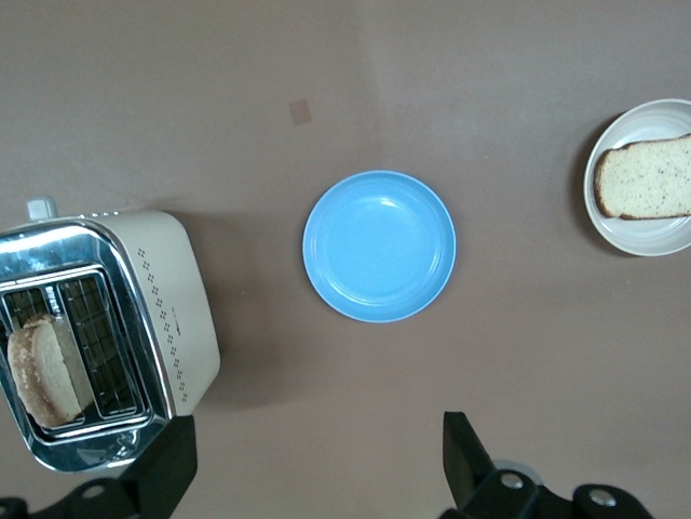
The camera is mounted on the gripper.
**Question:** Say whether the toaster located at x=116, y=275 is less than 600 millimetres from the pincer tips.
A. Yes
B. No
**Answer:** A. Yes

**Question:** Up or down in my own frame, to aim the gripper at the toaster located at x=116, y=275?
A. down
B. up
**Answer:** B. up

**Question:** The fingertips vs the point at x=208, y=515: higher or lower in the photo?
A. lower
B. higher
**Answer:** B. higher

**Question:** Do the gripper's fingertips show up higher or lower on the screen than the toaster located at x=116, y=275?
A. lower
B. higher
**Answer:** A. lower

